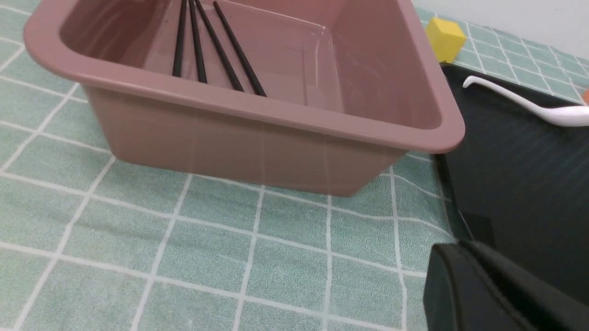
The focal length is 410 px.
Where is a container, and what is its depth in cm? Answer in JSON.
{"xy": [275, 115], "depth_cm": 19.4}
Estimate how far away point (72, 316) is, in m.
0.191
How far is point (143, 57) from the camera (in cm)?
33.2
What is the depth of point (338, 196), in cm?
29.0
